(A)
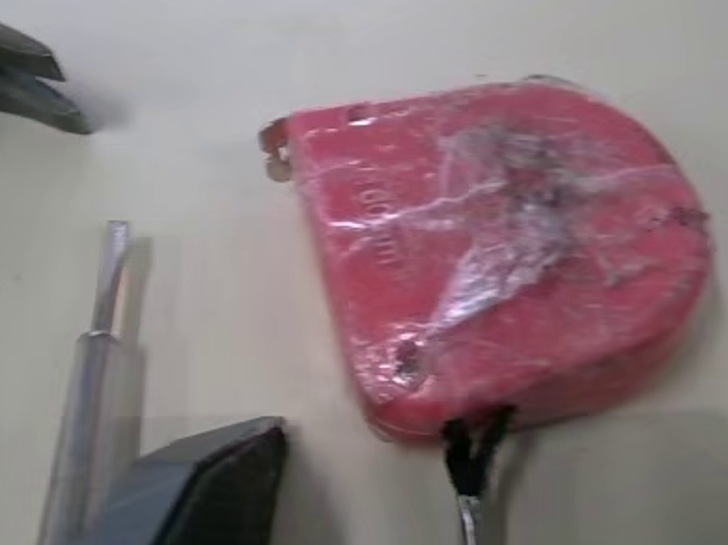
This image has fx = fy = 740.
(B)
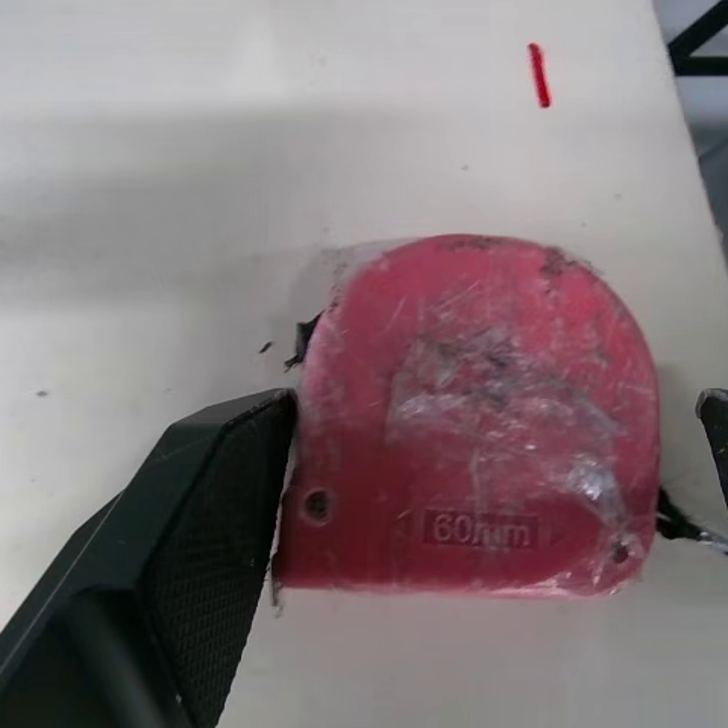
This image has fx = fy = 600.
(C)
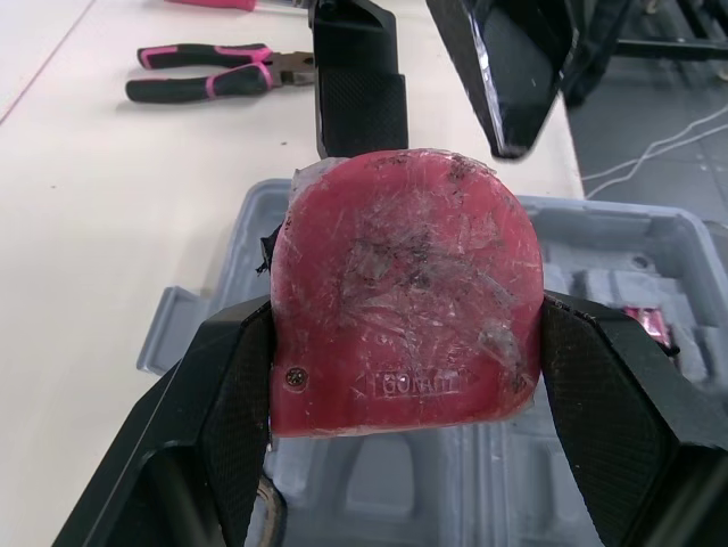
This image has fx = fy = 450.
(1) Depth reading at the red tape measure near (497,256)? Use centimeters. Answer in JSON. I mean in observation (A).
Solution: {"estimate_cm": 10.2}
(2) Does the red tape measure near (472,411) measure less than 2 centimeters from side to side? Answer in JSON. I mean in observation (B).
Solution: {"estimate": false}
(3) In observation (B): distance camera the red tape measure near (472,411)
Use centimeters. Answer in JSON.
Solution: {"estimate_cm": 8.7}
